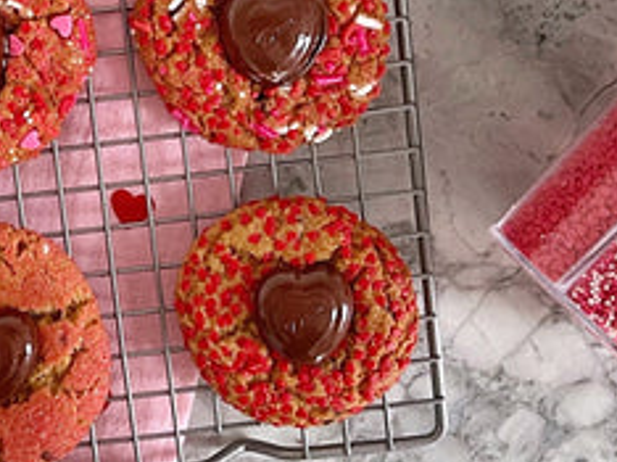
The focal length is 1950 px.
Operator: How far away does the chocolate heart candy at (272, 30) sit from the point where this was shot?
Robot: 19.3 inches
